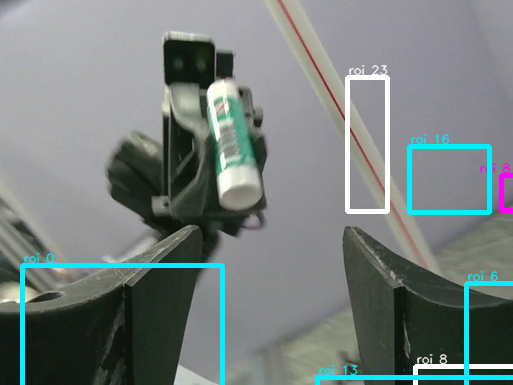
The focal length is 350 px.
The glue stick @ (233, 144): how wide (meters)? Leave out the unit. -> 0.019
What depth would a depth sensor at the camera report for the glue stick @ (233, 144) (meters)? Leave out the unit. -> 0.176
